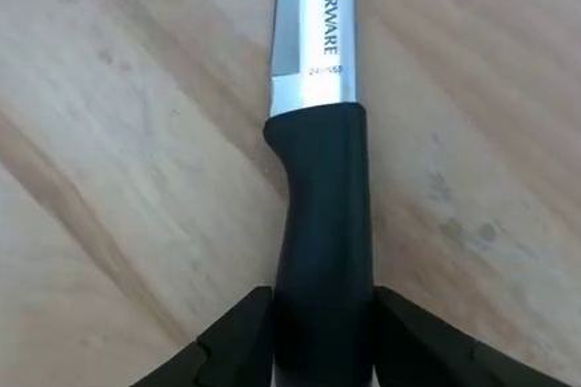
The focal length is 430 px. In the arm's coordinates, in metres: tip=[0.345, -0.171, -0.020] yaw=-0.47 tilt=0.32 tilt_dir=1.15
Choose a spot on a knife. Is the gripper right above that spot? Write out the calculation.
Knife: at (319, 180)
Where the gripper would land: (319, 300)
Gap right in the image ≈ -0.001 m
Gap up in the image ≈ 0.029 m
Image right, in the arm's axes = (cos(yaw), sin(yaw)) = (cos(-0.47), sin(-0.47)) = (0.892, -0.453)
Image up, in the arm's axes = (-sin(yaw), cos(yaw)) = (0.453, 0.892)
Move = gap right × image right + gap up × image up = -0.001 × (0.892, -0.453) + 0.029 × (0.453, 0.892) = (0.012, 0.026) m
Goal = tip + move = (0.345, -0.171) + (0.012, 0.026) = (0.357, -0.145) m
Length of the move = √(0.012² + 0.026²) = 0.029 m
Lined up (within 0.02 m)? 0.029 ≥ 0.02, so no
